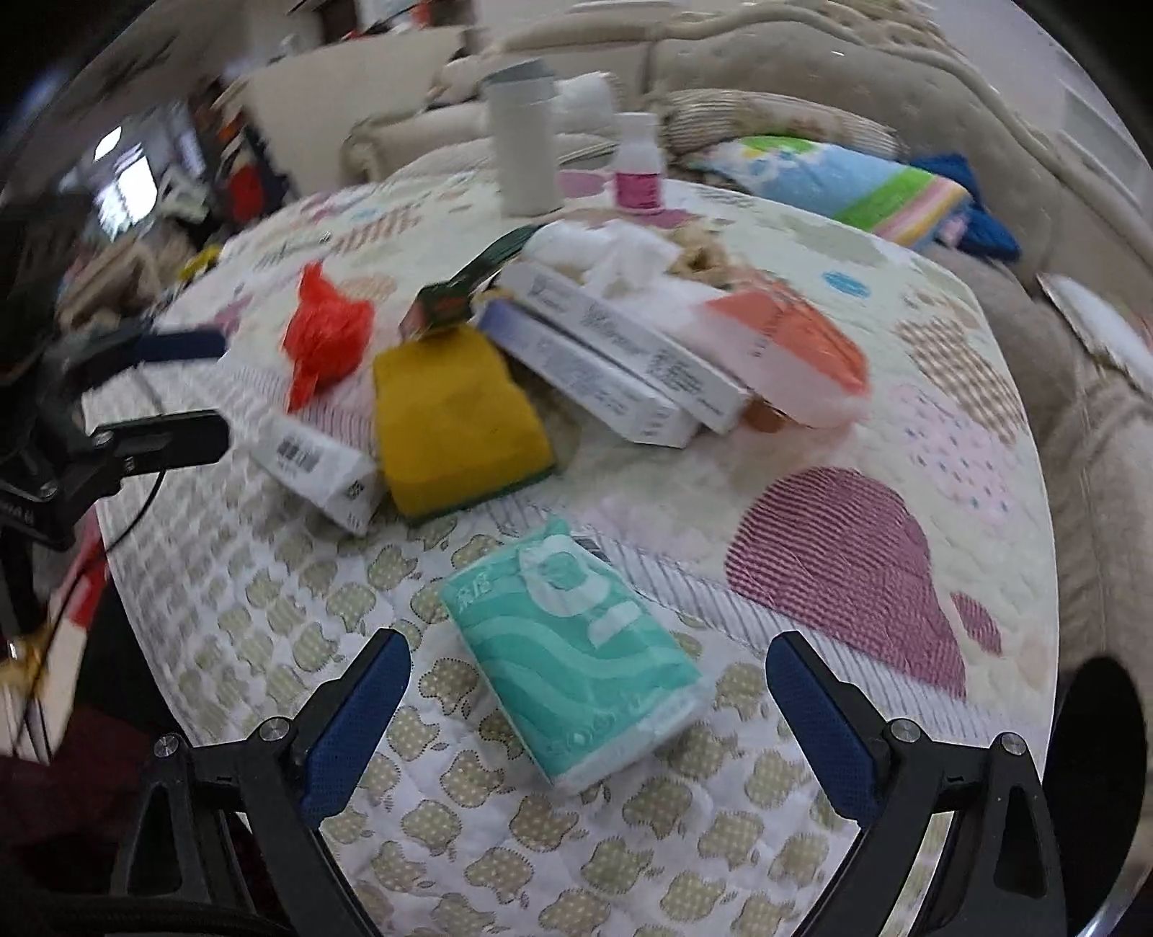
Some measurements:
At what distance from the camera does the orange-and-white packet at (793, 354) appear, in meters? Roughly is fine. Answer: about 0.15 metres
The teal tissue pack at (576, 649): how wide, in meters? Roughly is fine. Answer: about 0.05 metres
Which is nearer to the camera, would you say: the sponge at (453, 425) or the teal tissue pack at (576, 649)? Answer: the teal tissue pack
